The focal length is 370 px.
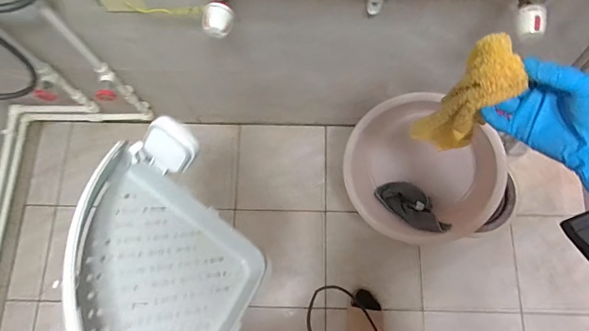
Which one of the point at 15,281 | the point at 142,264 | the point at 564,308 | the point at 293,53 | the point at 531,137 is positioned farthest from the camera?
the point at 15,281

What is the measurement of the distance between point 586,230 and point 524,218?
38.09 inches

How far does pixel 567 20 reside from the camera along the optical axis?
684 mm

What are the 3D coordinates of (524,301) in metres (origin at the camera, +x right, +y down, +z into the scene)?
(0.705, 0.419, 1.149)

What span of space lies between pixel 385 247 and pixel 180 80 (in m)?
0.798

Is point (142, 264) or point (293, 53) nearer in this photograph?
point (142, 264)

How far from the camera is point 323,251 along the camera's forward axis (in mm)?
1212

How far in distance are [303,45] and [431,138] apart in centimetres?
43.2

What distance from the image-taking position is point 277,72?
1.002 m

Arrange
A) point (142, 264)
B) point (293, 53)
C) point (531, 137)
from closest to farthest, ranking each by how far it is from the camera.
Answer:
1. point (531, 137)
2. point (142, 264)
3. point (293, 53)

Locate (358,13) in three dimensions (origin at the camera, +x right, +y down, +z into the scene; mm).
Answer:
(128, -302, 744)

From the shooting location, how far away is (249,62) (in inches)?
37.10

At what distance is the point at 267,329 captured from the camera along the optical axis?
1.169 metres

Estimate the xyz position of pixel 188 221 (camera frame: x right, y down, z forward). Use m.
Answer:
(-0.147, 0.077, 0.515)

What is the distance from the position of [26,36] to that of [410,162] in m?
0.974

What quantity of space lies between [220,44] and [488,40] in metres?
0.631

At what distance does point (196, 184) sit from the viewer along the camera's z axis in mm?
1233

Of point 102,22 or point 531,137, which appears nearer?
point 531,137

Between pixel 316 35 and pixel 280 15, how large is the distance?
109 mm

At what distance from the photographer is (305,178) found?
1.279 m

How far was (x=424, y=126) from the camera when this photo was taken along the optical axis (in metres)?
0.568

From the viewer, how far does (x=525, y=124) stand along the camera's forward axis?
390mm

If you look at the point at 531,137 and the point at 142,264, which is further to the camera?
the point at 142,264
